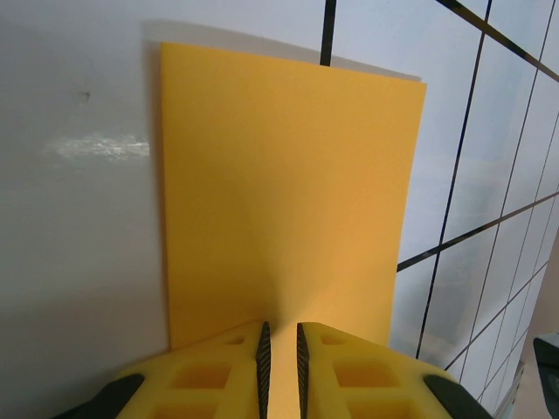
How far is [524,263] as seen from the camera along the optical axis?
340mm

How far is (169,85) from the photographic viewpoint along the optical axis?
61 mm

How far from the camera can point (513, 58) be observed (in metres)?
0.178

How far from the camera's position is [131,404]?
0.056 meters

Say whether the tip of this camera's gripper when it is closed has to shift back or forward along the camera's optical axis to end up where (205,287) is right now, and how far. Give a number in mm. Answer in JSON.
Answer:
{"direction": "back", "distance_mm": 17}

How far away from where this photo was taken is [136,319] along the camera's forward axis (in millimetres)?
68

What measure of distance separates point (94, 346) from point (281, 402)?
0.216ft

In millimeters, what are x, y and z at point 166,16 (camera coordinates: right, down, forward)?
(-19, -33, 58)

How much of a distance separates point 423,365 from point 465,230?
0.146 metres

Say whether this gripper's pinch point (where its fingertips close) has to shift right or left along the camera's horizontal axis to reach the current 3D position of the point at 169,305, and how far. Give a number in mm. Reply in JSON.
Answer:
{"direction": "left", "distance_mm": 24}

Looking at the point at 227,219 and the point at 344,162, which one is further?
the point at 344,162

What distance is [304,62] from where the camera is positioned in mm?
80

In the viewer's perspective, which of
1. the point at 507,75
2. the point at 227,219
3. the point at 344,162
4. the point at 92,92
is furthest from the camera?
the point at 507,75

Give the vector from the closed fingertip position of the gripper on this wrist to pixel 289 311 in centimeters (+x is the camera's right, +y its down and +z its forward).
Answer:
(0.2, -0.6, 0.5)

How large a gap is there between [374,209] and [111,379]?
0.089 m

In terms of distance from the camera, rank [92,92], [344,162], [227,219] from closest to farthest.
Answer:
[92,92] < [227,219] < [344,162]

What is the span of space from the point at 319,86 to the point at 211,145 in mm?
33

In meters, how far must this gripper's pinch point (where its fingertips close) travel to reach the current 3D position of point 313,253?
0.024

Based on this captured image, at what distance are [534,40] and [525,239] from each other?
0.620 ft

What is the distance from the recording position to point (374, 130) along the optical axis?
0.106 m

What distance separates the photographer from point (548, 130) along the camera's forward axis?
0.276 meters

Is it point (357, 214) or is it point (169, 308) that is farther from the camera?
point (357, 214)

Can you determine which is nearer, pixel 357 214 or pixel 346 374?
pixel 346 374

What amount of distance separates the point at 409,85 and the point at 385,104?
15 millimetres

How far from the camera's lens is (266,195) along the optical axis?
0.269ft

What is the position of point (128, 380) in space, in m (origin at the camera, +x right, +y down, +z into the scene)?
(-0.027, 0.031, 0.062)

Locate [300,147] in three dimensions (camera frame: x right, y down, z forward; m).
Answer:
(0.005, -0.016, 0.086)
